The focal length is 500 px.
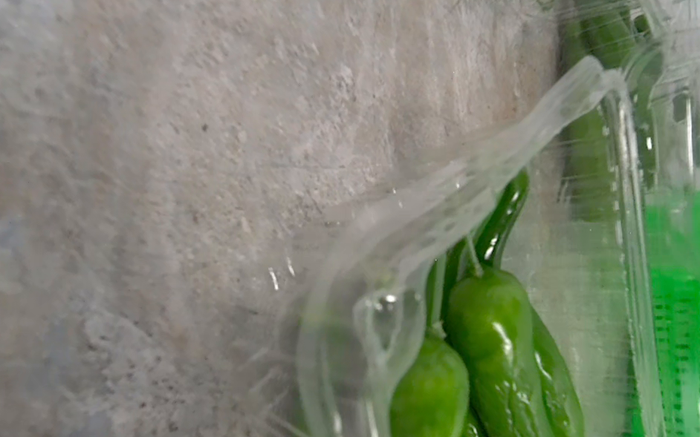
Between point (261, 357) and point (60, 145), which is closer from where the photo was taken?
point (60, 145)

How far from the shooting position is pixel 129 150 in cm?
9.9

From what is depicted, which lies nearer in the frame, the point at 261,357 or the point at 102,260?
the point at 102,260

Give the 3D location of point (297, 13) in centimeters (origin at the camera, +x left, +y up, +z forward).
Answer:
(1.3, 4.9, 13.2)

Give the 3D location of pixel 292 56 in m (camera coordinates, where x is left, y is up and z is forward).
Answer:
(0.015, 0.039, 0.130)

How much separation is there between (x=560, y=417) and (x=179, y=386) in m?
0.106

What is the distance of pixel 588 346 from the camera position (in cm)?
27.3

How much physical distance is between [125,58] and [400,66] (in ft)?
0.288

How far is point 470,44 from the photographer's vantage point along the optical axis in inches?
7.72

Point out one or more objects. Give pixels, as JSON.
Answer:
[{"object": "open container", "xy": [345, 400]}]

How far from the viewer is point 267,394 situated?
118 mm

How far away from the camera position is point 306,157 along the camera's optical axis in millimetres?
131

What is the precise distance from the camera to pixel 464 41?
0.632 feet

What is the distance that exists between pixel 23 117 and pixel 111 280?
0.030 meters

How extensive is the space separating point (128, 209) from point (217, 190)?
0.78 inches

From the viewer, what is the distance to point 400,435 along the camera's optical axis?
10.0 cm

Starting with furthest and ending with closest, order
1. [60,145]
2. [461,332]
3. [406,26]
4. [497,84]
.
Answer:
[497,84] → [406,26] → [461,332] → [60,145]

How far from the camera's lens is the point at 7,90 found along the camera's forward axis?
85 mm
